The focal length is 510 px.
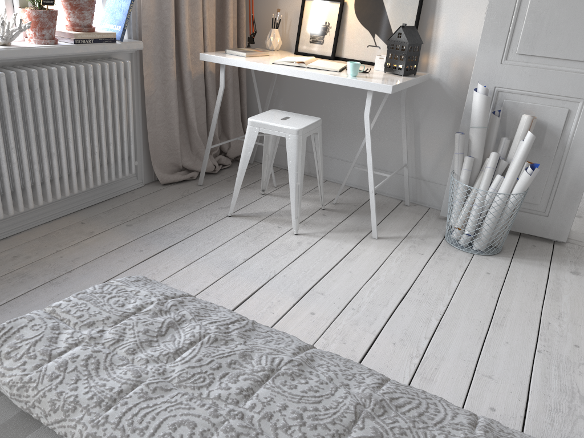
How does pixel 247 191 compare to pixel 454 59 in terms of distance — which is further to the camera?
pixel 247 191

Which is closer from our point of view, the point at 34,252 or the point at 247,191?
the point at 34,252

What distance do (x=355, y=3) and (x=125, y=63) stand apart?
1304 mm

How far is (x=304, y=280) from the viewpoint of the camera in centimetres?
217

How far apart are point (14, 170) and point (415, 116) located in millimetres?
2095

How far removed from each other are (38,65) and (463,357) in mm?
2100

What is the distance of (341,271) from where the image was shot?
227cm

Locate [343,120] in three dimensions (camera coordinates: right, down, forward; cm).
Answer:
(32, -61, 318)

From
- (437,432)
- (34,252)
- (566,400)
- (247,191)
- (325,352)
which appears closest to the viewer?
(437,432)

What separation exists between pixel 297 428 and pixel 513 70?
7.77ft

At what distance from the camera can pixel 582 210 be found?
3.26 metres

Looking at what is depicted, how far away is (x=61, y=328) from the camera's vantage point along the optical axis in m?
0.83

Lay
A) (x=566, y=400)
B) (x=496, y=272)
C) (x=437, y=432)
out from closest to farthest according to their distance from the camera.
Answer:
1. (x=437, y=432)
2. (x=566, y=400)
3. (x=496, y=272)

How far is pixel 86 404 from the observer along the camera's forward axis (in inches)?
27.0

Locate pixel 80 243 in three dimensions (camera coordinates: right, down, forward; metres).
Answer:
(-0.96, 0.12, 2.29)

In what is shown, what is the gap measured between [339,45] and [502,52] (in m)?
0.90

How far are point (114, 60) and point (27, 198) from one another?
80cm

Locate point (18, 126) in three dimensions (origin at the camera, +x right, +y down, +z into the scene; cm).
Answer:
(-113, -37, 209)

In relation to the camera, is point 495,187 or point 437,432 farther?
point 495,187

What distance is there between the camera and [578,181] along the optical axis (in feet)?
8.49

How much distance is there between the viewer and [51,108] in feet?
7.22

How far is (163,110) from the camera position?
2.87 meters

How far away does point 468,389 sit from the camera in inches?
65.5
